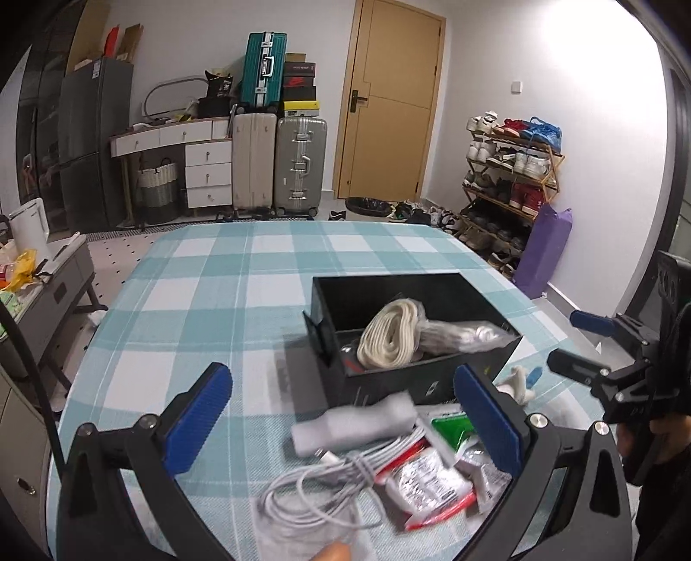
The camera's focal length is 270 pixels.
Please report the distance between the lens and the surface at 264,136. Report lengths in feet. Digits only.
Answer: 4.9
Any idea how far the surface at 123,270 is from the surface at 148,262? Report lengths in feet. Digits only.
Answer: 3.5
Does the surface at 170,109 sit beyond the 2.8 feet mark from the camera? Yes or no?
Answer: yes
Tell me the distance between the camera and the surface at 123,270. Report lengths in feet. Digits only.
Answer: 3.4
Work out how far the surface at 369,364 is from the camera's viewpoint. Report lengths in feet. Digits only.
Answer: 0.8
From the camera, how far is the surface at 148,262? Report lengths in feet. Digits only.
Answer: 1.2
What is the Euclidean distance between the surface at 483,80 and the surface at 170,109? Report lengths in feet. Digits only.
Answer: 8.2
